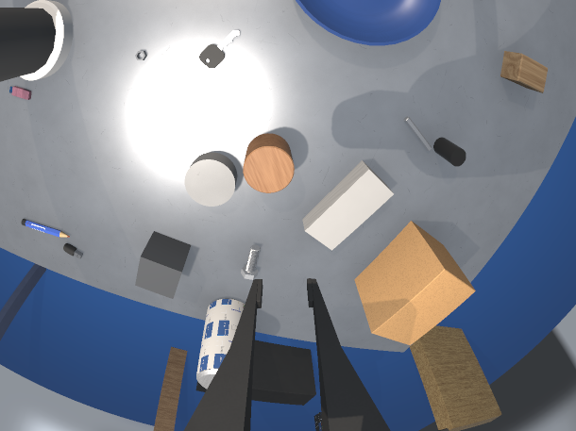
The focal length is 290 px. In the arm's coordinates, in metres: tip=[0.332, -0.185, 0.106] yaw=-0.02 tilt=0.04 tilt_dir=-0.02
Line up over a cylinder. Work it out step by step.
Cylinder: pixel (268, 163)
Spot straight below the gripper: (276, 175)
Offset right in the image ≈ -0.006 m
Offset up in the image ≈ 0.011 m
Image right, in the arm's axes = (cos(yaw), sin(yaw)) = (cos(-0.02), sin(-0.02)) = (1.000, -0.020)
Image up, in the arm's axes = (-sin(yaw), cos(yaw)) = (0.020, 1.000)
Move = offset right * image right + offset up * image up = -0.006 * (1.000, -0.020) + 0.011 * (0.020, 1.000) = (-0.006, 0.011) m
New position = tip + move = (0.332, -0.185) + (-0.006, 0.011) = (0.326, -0.174) m
Distance to move = sqrt((-0.006)^2 + 0.011^2) = 0.013 m
Already lined up (within 0.02 m)? 0.013 < 0.02, so yes
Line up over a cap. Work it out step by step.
Cap: pixel (211, 179)
Spot straight below the gripper: (276, 175)
Offset right in the image ≈ -0.064 m
Offset up in the image ≈ -0.011 m
Image right, in the arm's axes = (cos(yaw), sin(yaw)) = (cos(-0.02), sin(-0.02)) = (1.000, -0.020)
Image up, in the arm's axes = (-sin(yaw), cos(yaw)) = (0.020, 1.000)
Move = offset right * image right + offset up * image up = -0.064 * (1.000, -0.020) + (-0.011) * (0.020, 1.000) = (-0.064, -0.010) m
New position = tip + move = (0.332, -0.185) + (-0.064, -0.010) = (0.268, -0.195) m
Distance to move = sqrt((-0.064)^2 + (-0.010)^2) = 0.065 m
Already lined up (within 0.02 m)? 0.065 >= 0.02, so no
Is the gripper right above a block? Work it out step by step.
Block: pixel (347, 207)
Spot straight below the gripper: (276, 175)
Offset right in the image ≈ 0.073 m
Offset up in the image ≈ -0.047 m
Image right, in the arm's axes = (cos(yaw), sin(yaw)) = (cos(-0.02), sin(-0.02)) = (1.000, -0.020)
Image up, in the arm's axes = (-sin(yaw), cos(yaw)) = (0.020, 1.000)
Move = offset right * image right + offset up * image up = 0.073 * (1.000, -0.020) + (-0.047) * (0.020, 1.000) = (0.072, -0.048) m
New position = tip + move = (0.332, -0.185) + (0.072, -0.048) = (0.404, -0.233) m
Distance to move = sqrt(0.072^2 + (-0.048)^2) = 0.087 m
Lined up (within 0.02 m)? 0.087 >= 0.02, so no
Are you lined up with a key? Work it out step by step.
Key: pixel (216, 51)
Spot straight below the gripper: (276, 175)
Offset right in the image ≈ -0.050 m
Offset up in the image ≈ 0.111 m
Image right, in the arm's axes = (cos(yaw), sin(yaw)) = (cos(-0.02), sin(-0.02)) = (1.000, -0.020)
Image up, in the arm's axes = (-sin(yaw), cos(yaw)) = (0.020, 1.000)
Move = offset right * image right + offset up * image up = -0.050 * (1.000, -0.020) + 0.111 * (0.020, 1.000) = (-0.048, 0.112) m
New position = tip + move = (0.332, -0.185) + (-0.048, 0.112) = (0.284, -0.073) m
Distance to move = sqrt((-0.048)^2 + 0.112^2) = 0.122 m
Lined up (within 0.02 m)? 0.122 >= 0.02, so no
